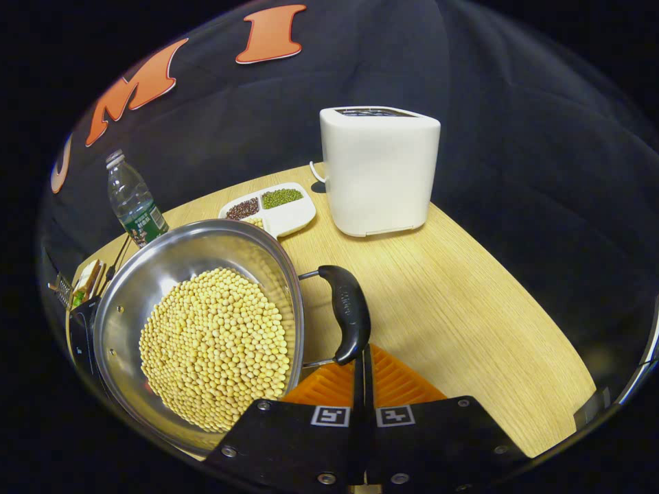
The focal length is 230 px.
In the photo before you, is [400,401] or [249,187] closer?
[400,401]

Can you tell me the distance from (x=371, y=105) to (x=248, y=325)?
0.601 m

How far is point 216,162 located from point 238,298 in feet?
1.410

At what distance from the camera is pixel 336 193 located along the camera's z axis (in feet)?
0.720

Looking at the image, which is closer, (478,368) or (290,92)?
(478,368)

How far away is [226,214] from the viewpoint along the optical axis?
32.8 centimetres

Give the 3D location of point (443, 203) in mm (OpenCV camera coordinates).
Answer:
(359, -162, 620)

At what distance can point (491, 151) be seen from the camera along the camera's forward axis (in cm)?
39.9

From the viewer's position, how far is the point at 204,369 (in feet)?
0.475

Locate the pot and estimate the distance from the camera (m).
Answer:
[194,329], 0.178 m

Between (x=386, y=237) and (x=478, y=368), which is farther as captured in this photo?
(x=386, y=237)

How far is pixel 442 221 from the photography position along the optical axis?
0.260 metres

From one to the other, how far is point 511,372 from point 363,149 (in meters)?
0.254

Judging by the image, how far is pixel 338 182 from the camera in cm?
20.4

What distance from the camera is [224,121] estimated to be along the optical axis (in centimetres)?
38.9

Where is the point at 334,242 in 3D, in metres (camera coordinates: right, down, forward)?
(0.006, -0.006, 0.252)

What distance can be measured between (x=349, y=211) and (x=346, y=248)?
0.159 ft

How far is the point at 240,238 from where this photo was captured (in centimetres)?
20.9
